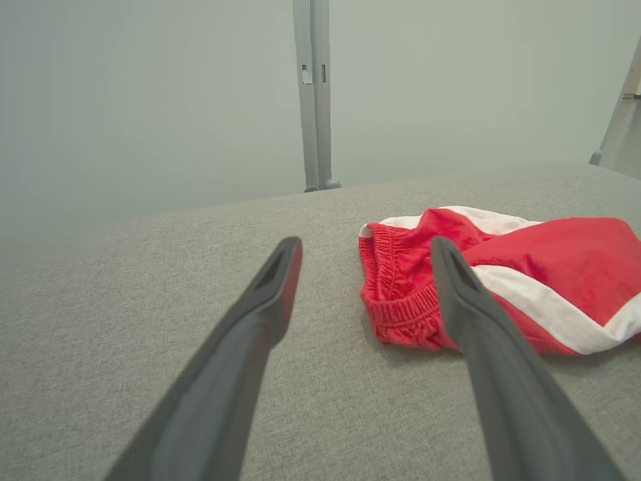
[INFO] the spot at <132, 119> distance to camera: 25.0 in
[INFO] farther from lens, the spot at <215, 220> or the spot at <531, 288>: the spot at <215, 220>
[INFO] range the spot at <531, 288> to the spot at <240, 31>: 25.5 in
